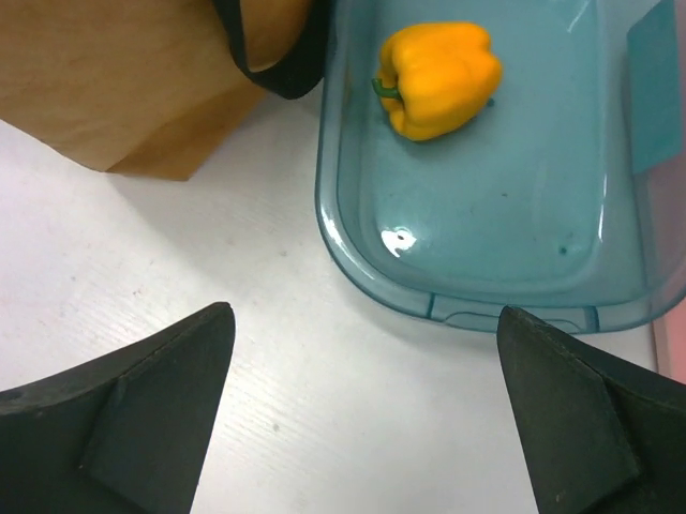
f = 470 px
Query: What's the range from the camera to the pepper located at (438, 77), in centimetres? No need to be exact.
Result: Estimated at 31 centimetres.
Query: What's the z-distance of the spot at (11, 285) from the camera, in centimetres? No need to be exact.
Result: It's 37 centimetres away.
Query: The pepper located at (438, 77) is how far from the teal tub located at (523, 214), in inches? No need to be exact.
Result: That's roughly 5 inches.
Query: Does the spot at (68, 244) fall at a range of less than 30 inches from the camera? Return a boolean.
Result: True
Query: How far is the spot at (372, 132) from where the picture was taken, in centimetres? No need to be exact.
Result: I'd estimate 38 centimetres.
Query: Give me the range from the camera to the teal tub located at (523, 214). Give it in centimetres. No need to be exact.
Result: About 36 centimetres from the camera.
